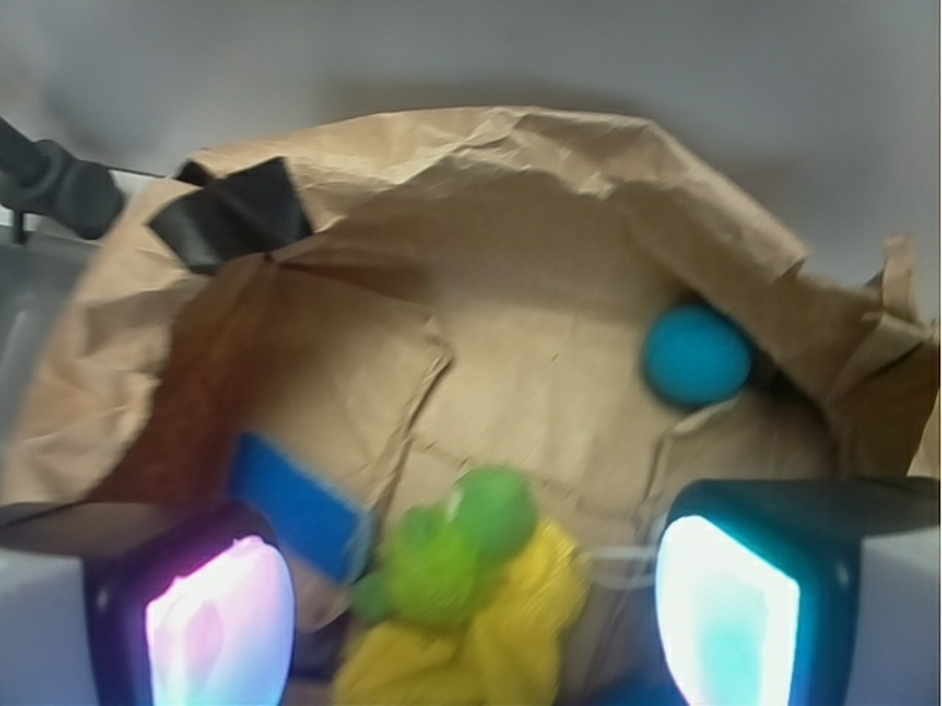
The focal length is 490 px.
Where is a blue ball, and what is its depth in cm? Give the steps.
Pixel: (698, 356)
Edges: (643, 356), (751, 356)
Apparent span = 751 - 643 = 108 px
Physical span: about 3.9 cm
Distance from the camera = focal length * physical span / apparent span = 490 * 3.9 / 108 = 17.7 cm
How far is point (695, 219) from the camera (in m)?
0.14
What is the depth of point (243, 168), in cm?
12.7
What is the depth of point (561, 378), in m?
0.21
